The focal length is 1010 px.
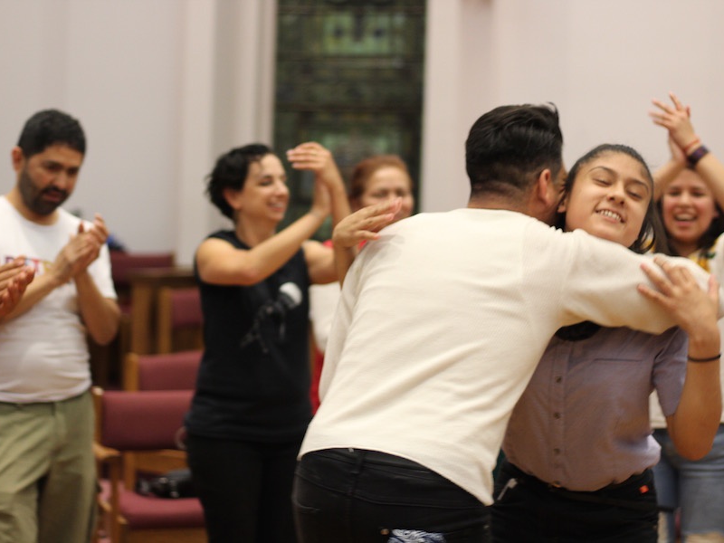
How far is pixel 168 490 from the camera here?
4017mm

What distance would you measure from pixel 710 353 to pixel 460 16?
5944 mm

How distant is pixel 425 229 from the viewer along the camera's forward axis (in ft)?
6.59

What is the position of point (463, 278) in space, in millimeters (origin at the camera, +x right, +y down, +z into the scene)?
(190, 13, 1896)

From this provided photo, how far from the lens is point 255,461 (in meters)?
3.19

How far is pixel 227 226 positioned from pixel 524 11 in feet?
9.92

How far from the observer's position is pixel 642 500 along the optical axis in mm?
2110

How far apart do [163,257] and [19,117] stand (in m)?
1.60

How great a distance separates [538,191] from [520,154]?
0.28 feet

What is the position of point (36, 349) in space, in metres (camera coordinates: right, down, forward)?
(-1.05, 0.25, 3.25)

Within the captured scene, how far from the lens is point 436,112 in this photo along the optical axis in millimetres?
7724

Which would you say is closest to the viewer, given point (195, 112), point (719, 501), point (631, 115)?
point (719, 501)

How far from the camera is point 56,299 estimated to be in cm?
334

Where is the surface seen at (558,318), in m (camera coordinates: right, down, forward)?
(0.37, 0.09, 1.91)

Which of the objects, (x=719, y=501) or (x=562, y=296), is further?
(x=719, y=501)

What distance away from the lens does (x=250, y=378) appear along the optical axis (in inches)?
126

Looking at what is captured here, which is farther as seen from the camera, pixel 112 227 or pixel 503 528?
pixel 112 227

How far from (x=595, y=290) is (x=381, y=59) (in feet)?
22.9

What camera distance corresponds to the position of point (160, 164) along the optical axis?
8791 mm

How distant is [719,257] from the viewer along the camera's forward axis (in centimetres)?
324

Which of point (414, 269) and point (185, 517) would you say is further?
point (185, 517)

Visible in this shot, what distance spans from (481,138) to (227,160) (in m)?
1.63

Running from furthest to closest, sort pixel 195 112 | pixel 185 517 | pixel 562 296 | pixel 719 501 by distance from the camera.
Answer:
pixel 195 112 > pixel 185 517 > pixel 719 501 > pixel 562 296
